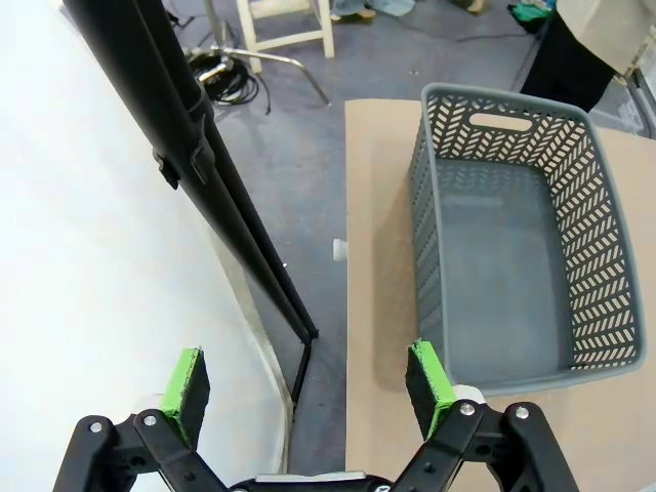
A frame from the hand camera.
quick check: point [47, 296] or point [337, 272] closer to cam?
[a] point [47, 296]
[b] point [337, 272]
a
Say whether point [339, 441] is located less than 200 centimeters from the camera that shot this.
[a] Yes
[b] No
a
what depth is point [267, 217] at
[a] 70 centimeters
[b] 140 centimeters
b
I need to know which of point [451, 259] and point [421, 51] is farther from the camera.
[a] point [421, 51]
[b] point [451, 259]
a
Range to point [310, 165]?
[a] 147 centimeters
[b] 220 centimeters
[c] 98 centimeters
a
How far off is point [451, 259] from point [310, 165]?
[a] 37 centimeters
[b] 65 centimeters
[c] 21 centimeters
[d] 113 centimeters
d
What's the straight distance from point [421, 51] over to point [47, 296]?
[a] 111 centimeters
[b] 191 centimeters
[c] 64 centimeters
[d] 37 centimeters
b
